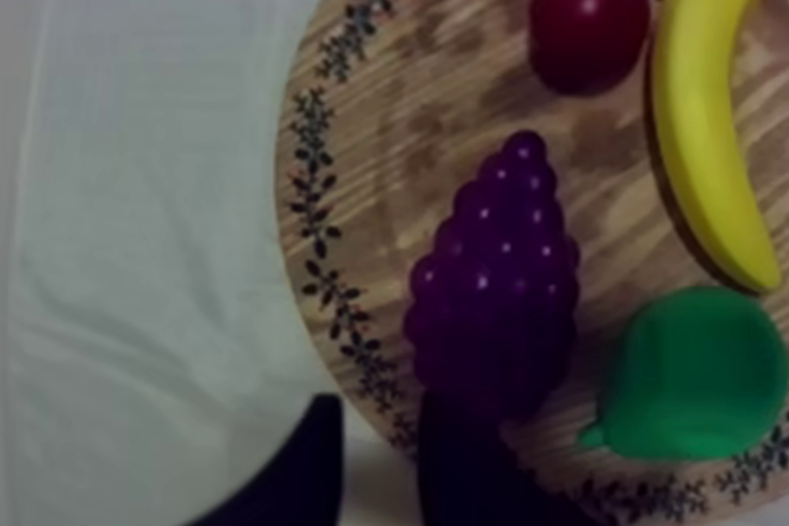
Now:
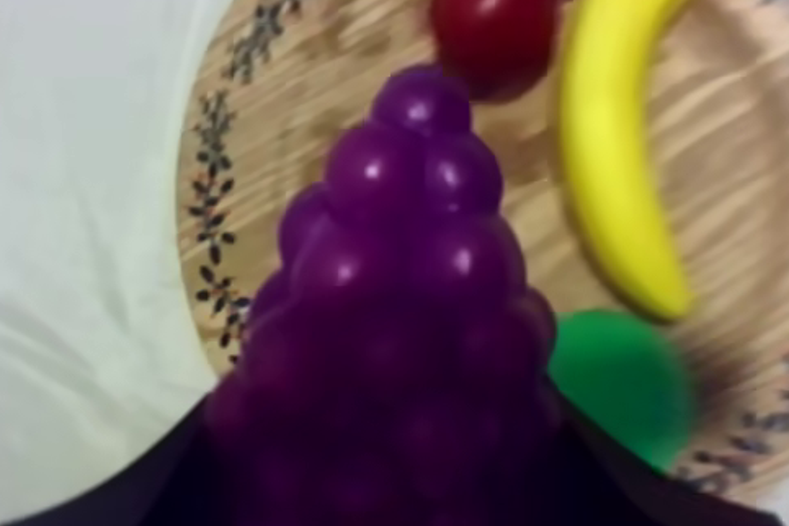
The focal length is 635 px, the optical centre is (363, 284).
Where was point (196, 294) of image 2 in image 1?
[303, 289]
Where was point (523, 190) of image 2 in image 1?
[622, 175]
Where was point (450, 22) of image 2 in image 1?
[547, 22]
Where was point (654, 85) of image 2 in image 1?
[734, 76]
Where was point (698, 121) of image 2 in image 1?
[775, 108]
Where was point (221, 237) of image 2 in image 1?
[325, 232]
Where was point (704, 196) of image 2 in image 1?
[784, 177]
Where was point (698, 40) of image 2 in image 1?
[769, 33]
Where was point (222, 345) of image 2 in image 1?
[333, 337]
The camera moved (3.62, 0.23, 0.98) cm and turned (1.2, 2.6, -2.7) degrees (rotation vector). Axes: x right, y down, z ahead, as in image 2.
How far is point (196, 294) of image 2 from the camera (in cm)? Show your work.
Same point in image 1: (303, 289)
Lens distortion: small
Corrected for the turn = (303, 289) rotated by (-1.2, -2.6, 2.7) degrees = (273, 299)
Shift in x = 273 - 196 = 77 px
Pixels from centre = 273 - 363 = -90 px
Depth = (focal length × move right - pixels from centre × move ahead) / shift = (635 × 3.62 - (-90) × 0.98) / 77 = (2298.7 - (-88.2)) / 77 = 2386.9 / 77 = 31.0 cm
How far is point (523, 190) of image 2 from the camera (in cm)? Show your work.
Same point in image 1: (622, 175)
Lens distortion: too large to triangulate
Depth ≈ 25.2 cm
